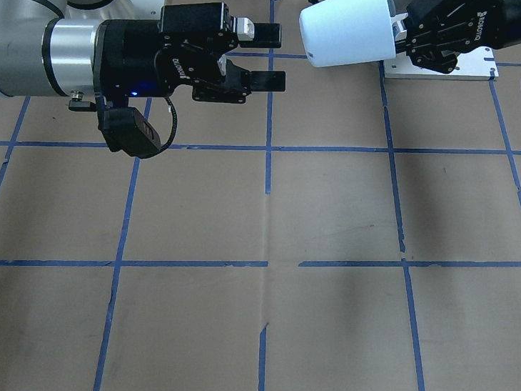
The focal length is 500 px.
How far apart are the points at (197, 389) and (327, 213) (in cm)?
36.3
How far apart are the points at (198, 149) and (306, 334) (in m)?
0.41
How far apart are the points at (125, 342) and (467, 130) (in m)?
0.75
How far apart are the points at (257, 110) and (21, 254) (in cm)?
49.8
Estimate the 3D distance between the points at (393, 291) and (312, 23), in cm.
50.5
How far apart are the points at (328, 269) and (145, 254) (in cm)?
31.4
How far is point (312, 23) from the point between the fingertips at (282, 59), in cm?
4.7
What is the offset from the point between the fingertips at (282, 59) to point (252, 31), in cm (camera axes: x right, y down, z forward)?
-2.4, -1.1, -5.4
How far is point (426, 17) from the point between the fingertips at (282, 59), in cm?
14.8
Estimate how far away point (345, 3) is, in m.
0.47
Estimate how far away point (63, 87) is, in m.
0.48
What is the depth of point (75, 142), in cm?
95.1
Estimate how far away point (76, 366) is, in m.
0.76
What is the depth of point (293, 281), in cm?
83.4
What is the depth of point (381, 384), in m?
0.76
